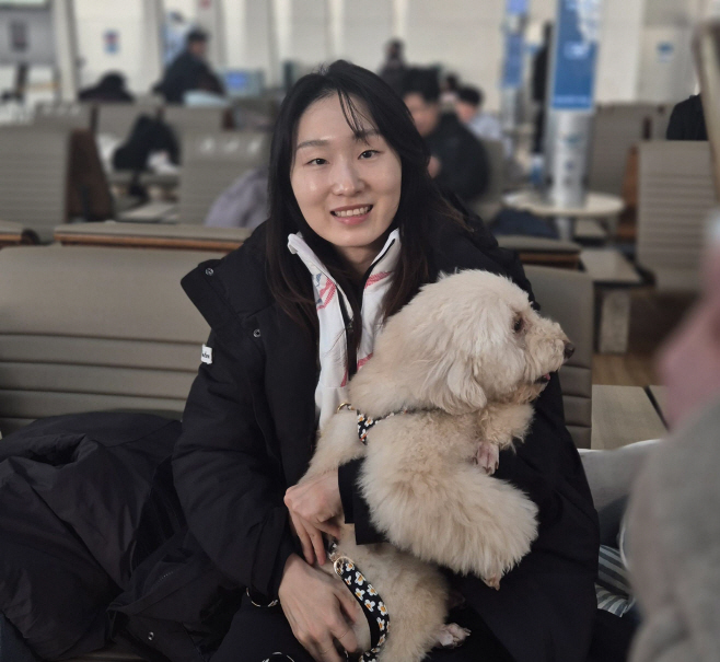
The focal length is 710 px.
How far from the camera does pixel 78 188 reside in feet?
15.0

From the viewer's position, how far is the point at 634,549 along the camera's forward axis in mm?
508

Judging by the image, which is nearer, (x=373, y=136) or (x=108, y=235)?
(x=373, y=136)

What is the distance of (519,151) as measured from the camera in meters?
13.2

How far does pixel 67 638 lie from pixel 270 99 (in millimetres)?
10536

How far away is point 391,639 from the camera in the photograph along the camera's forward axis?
136cm

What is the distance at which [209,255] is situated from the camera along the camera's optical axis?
215cm

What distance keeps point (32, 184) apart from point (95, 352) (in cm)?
267

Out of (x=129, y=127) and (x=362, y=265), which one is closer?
(x=362, y=265)

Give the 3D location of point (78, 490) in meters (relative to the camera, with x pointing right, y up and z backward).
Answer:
(-0.65, -0.37, -1.63)

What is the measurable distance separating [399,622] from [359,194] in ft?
2.87

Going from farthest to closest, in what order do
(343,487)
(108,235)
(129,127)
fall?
(129,127) > (108,235) > (343,487)

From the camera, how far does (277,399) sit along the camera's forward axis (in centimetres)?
152

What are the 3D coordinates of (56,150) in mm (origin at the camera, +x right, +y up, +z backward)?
(-1848, 1099, -4336)

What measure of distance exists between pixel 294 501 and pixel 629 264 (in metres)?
2.89

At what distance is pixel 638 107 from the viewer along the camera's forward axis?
735cm

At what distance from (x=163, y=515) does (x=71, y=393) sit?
0.63m

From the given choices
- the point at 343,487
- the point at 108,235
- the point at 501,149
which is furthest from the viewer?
the point at 501,149

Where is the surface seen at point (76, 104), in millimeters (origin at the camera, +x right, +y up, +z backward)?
(-3194, 2548, -8016)

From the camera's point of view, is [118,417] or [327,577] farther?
[118,417]

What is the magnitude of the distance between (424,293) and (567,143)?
16.2ft

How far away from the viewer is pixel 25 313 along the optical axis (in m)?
2.12

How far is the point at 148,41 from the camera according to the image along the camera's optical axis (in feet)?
50.4
